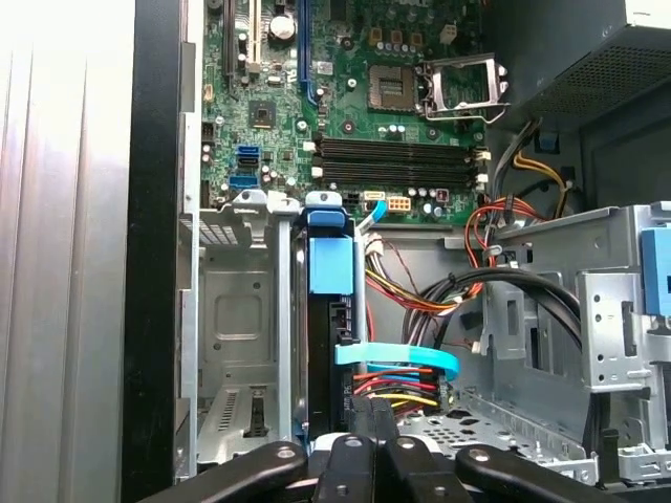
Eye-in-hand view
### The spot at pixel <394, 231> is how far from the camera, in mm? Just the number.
363

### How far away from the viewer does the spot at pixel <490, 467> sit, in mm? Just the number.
100

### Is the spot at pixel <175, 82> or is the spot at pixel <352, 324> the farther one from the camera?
spot at pixel <352, 324>

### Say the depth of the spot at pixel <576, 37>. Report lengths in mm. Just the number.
276

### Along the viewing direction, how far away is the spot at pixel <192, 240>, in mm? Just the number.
176

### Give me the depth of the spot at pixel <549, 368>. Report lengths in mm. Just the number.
355

